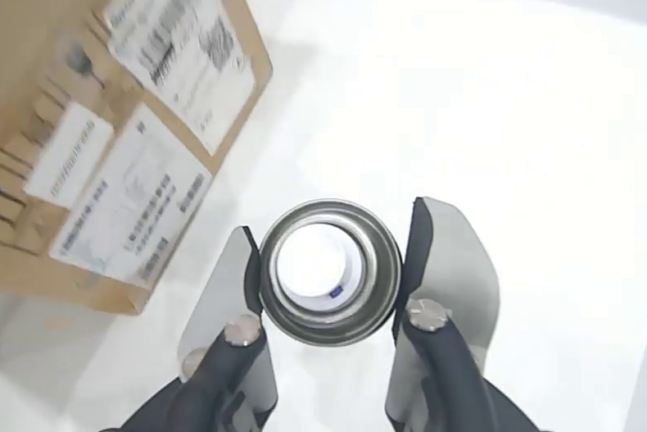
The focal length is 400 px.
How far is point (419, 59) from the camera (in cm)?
32.4
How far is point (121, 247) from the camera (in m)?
0.26
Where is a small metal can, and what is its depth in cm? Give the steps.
Location: (331, 261)
Opposite edges: (331, 199), (331, 345)
Size in pixels = 345 - 199 = 146 px
Physical size ≈ 4.0 cm
Distance = focal length × physical size / size in pixels = 400 × 4.0 / 146 = 11.0 cm
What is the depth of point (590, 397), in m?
0.24
